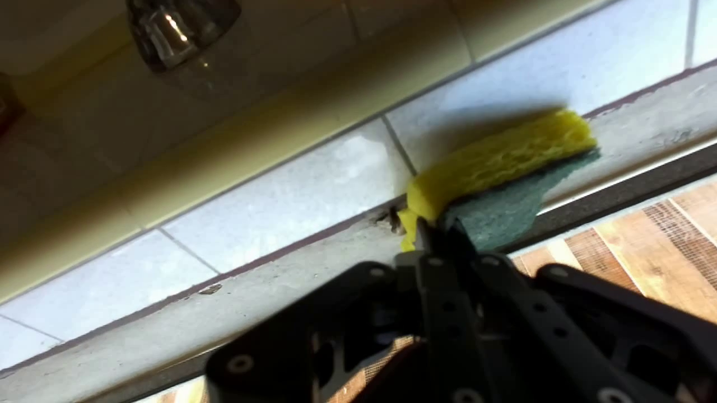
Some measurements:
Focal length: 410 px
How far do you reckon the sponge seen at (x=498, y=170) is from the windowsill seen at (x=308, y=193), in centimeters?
~7.7 cm

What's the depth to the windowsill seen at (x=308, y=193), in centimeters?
I'd say 17.4 cm.

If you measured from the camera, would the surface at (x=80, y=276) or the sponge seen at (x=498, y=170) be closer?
The nearer one is the sponge seen at (x=498, y=170).

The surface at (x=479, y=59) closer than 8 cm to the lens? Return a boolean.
false

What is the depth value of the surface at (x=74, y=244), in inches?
Looks like 7.2 in.

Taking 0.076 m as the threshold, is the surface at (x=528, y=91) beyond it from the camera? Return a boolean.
true

